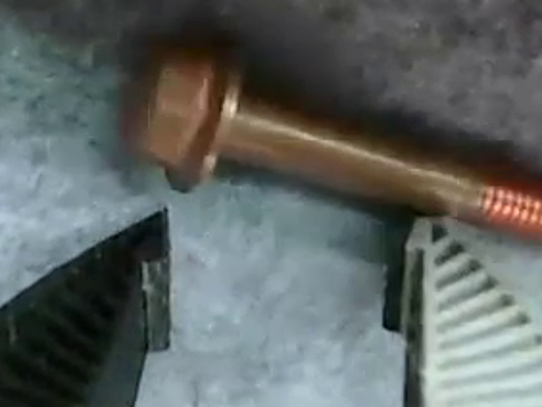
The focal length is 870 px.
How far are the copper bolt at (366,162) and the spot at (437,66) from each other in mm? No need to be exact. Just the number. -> 16
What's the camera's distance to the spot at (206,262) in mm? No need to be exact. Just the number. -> 120
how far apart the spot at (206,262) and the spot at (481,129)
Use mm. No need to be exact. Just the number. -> 42
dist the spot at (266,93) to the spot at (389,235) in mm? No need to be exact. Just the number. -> 29
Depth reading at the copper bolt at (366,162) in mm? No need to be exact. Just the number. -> 115
